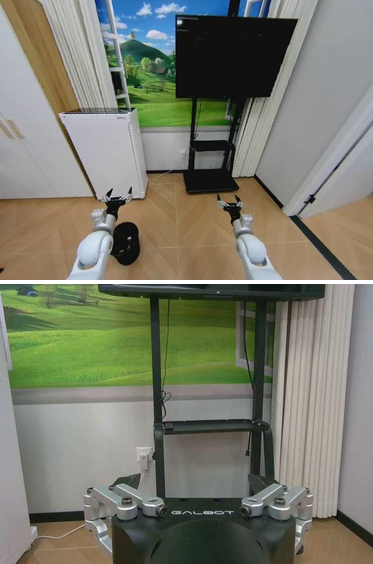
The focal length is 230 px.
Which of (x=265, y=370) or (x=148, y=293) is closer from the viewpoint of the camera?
(x=148, y=293)

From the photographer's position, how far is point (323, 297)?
1.008m

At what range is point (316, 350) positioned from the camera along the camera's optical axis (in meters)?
1.129

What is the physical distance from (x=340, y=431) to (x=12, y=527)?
1.619 m

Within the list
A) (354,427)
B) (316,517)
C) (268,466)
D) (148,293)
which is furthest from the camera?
(316,517)

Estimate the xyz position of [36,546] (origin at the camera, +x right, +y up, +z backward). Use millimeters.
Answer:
(-738, -604, -1131)

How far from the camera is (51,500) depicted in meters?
1.313

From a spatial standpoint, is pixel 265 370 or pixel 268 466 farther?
pixel 265 370

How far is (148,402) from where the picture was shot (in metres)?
1.254

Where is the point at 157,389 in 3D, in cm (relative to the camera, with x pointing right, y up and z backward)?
(-12.6, 17.6, -110.5)

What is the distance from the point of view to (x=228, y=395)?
4.206 feet

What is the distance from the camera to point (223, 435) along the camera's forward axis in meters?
1.321

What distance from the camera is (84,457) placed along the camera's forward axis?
1.280 metres

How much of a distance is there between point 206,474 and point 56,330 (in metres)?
1.115

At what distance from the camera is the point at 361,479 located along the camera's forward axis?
1151 mm

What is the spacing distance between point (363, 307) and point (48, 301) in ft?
5.049

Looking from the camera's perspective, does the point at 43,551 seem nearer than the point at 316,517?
Yes

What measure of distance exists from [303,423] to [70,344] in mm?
1278

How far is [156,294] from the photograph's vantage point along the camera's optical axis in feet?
3.077

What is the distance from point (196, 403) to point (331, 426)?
2.382ft

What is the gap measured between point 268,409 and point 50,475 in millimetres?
1300

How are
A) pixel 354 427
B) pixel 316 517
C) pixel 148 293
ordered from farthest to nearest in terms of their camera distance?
pixel 316 517 → pixel 354 427 → pixel 148 293

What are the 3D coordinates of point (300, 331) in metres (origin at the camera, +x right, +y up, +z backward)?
(0.572, 0.462, -1.111)
